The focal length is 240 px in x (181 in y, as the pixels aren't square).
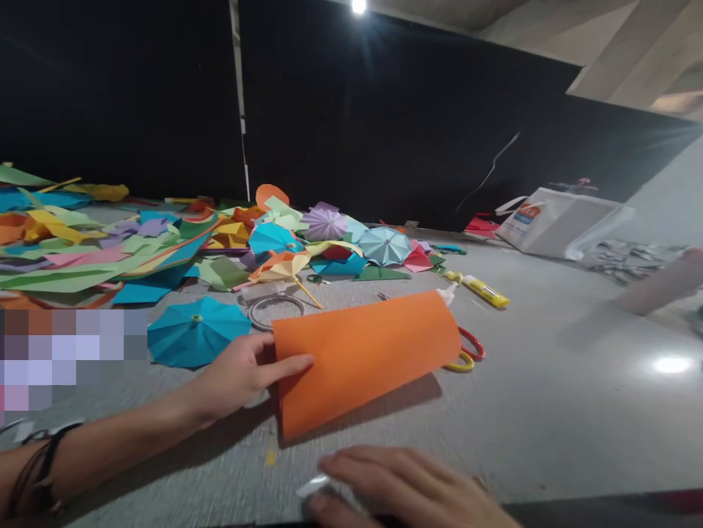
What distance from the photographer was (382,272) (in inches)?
22.05

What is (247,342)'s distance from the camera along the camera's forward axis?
9.75 inches

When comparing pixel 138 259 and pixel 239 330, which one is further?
pixel 138 259

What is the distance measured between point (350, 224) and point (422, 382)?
525 mm

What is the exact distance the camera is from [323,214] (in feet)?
1.89

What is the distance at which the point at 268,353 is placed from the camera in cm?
26.1

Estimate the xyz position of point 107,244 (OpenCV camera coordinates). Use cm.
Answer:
(-50.6, -5.4, 46.8)

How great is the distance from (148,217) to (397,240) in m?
0.62

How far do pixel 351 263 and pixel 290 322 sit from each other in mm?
267

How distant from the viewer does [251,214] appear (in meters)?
0.55

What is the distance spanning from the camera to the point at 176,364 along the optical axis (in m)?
0.27

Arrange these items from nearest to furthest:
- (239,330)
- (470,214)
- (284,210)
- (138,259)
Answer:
(239,330) < (138,259) < (284,210) < (470,214)

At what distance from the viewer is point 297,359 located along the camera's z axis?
0.26 metres

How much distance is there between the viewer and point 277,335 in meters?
0.27

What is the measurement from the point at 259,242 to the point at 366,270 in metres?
0.25

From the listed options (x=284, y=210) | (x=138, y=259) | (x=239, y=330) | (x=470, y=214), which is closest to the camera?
(x=239, y=330)

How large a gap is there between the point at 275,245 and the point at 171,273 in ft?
0.60

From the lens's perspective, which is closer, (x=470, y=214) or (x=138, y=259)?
(x=138, y=259)

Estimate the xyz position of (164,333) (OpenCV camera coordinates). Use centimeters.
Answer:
(-23.9, 11.7, 29.5)

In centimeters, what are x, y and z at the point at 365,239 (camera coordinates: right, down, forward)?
(3.3, -8.3, 58.8)

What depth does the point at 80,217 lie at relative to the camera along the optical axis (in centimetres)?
51.5

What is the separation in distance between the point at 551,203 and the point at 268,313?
0.95m
